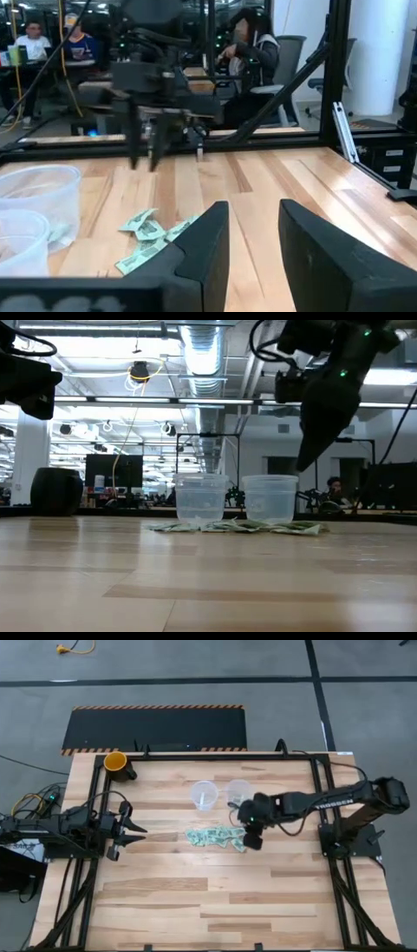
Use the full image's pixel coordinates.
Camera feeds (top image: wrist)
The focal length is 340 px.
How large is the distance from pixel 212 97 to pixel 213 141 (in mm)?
330

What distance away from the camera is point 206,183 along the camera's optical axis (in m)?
0.590

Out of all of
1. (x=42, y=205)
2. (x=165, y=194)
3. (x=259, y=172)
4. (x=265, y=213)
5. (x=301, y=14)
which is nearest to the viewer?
(x=42, y=205)

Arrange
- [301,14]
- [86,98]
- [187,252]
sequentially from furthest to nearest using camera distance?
[301,14] > [86,98] > [187,252]

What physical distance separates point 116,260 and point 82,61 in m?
3.347

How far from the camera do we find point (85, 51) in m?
3.452

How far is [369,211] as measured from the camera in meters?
0.480

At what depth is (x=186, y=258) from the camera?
6.8 centimetres

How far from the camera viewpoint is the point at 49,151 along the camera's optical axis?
744 mm

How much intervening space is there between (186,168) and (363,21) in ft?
11.033

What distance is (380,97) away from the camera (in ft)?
11.186

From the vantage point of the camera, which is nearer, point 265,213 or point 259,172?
point 265,213

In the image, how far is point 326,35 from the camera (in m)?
0.660

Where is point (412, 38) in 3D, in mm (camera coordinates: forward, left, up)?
(3495, -2216, 1288)

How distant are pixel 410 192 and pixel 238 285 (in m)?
0.340

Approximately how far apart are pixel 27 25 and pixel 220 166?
12.106 ft

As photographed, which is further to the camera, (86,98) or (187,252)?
(86,98)

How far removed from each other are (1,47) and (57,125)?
51.30 inches

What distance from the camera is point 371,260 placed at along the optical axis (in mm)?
64

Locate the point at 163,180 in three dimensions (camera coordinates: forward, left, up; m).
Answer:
(0.610, 0.081, -0.044)

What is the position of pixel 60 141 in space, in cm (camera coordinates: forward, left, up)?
(81.6, 35.1, 3.3)

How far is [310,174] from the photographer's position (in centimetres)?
61.2

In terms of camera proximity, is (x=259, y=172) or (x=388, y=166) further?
(x=388, y=166)
